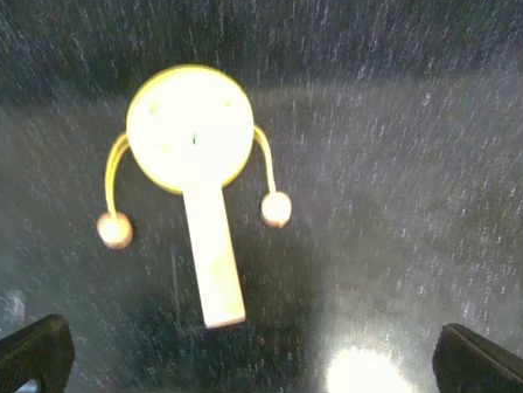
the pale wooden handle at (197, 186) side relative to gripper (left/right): left
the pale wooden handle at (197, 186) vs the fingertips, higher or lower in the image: higher
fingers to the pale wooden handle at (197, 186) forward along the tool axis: 0.064m
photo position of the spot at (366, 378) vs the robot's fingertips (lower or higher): lower
